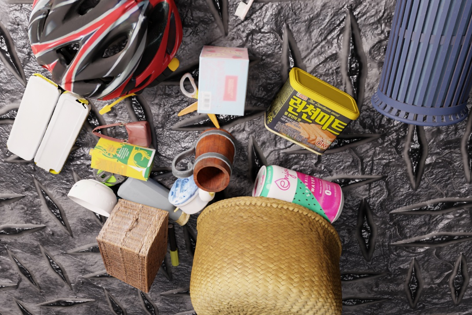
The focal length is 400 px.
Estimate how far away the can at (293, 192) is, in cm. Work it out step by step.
Edge pixels: (256, 177), (343, 206)
Real span across the line of sight ≈ 18.3 cm
Apparent span = √((343 − 256)² + (206 − 177)²) = 92 px
Depth = focal length × real span / apparent span = 400 × 18.3 / 92 = 79.6 cm
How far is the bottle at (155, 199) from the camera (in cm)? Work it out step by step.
Edge pixels: (121, 184), (189, 216)
Real span across the line of sight ≈ 16.5 cm
Apparent span = √((189 − 121)² + (216 − 184)²) = 75 px
Depth = focal length × real span / apparent span = 400 × 16.5 / 75 = 88.0 cm
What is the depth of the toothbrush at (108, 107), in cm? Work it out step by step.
Edge pixels: (102, 114), (179, 61)
Real span across the line of sight ≈ 17.2 cm
Apparent span = √((179 − 102)² + (114 − 61)²) = 93 px
Depth = focal length × real span / apparent span = 400 × 17.2 / 93 = 74.0 cm
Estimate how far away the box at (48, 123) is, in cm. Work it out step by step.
Edge pixels: (60, 87), (24, 160)
Real span across the line of sight ≈ 16.5 cm
Apparent span = √((60 − 24)² + (160 − 87)²) = 81 px
Depth = focal length × real span / apparent span = 400 × 16.5 / 81 = 81.5 cm
